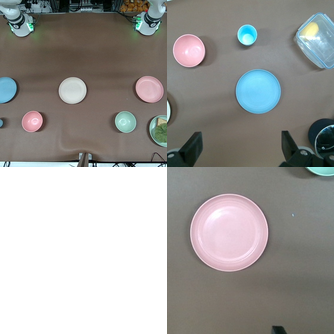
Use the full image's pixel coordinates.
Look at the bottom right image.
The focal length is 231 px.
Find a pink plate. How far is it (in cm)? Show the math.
Pixel: (229, 232)
Edge pixels: (190, 232), (268, 232)
Size in pixels = 268 − 190 = 78 px
Physical size ≈ 20.2 cm
Distance from the camera = focal length × physical size / size in pixels = 231 × 20.2 / 78 = 59.8 cm
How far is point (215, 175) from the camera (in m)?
0.586
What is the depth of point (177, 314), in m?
0.658
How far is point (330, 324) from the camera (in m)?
0.644
